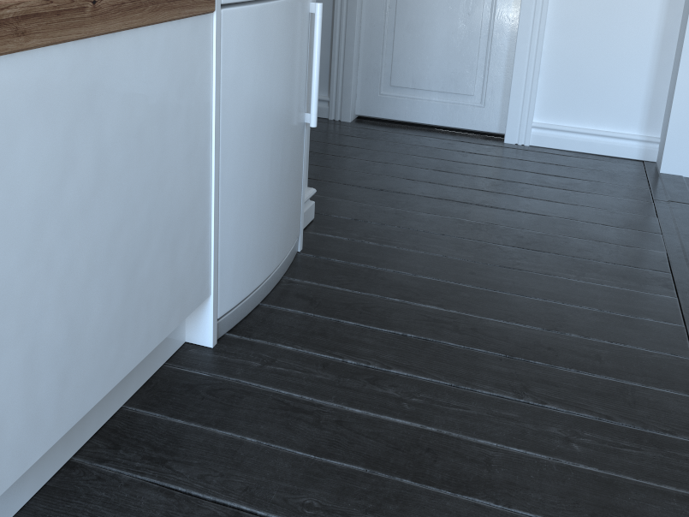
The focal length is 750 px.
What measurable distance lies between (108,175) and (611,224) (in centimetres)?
203

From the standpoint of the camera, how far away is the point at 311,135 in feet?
11.9

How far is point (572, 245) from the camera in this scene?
2576 mm

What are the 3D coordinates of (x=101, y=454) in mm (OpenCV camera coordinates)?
(-466, 371, 1513)

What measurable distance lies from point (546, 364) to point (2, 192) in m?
1.34

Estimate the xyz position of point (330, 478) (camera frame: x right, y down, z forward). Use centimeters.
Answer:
(-3, 41, 149)

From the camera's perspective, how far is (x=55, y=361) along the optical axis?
126 centimetres

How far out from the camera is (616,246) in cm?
259

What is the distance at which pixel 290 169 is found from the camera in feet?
6.93

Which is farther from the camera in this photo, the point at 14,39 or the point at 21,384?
the point at 21,384

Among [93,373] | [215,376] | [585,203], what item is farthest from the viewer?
[585,203]

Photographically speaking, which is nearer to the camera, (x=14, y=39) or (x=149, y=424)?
(x=14, y=39)

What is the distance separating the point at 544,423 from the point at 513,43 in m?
2.37

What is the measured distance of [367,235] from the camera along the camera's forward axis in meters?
2.55

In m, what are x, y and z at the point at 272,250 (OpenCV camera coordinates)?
(-0.20, -0.02, 2.08)

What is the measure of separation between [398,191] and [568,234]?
669 mm

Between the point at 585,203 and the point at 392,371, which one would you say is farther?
the point at 585,203

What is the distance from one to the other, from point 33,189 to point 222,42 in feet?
2.07

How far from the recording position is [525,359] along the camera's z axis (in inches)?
75.2

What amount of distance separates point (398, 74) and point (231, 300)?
2.23m

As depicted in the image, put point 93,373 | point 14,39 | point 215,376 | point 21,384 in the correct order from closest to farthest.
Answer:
point 14,39
point 21,384
point 93,373
point 215,376

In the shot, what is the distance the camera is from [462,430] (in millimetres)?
1648

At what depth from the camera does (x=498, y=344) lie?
77.4 inches
